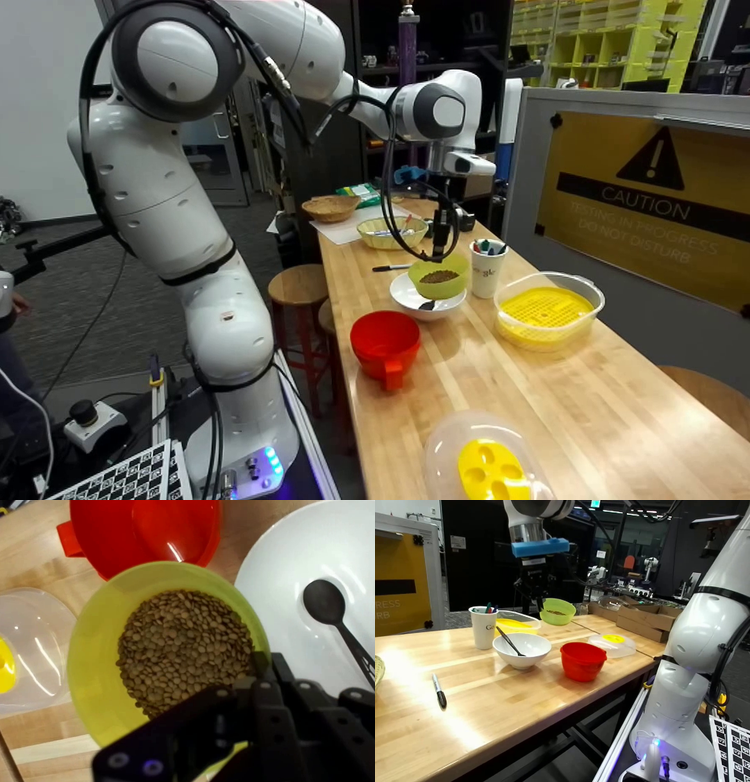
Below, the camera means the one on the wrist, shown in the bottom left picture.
what depth is the translucent green bowl near x=90, y=667 at
[millimetres]
=> 202 mm.
Which is nearer to the camera, would you say: the point at x=182, y=659 or the red bowl near x=111, y=528?
=> The point at x=182, y=659.
Along the viewing direction, how far away is the black spoon near x=325, y=602? [millimetres]
=> 290 mm.
How much distance separates the camera from the point at x=93, y=578? [millimetres]
=> 391 mm.
How far from the camera would you say the point at x=299, y=614 is? [millimetres]
=> 307 mm.
From the red bowl near x=111, y=528, how far is the black spoon near x=325, y=602? [millimetres]
=> 228 mm.
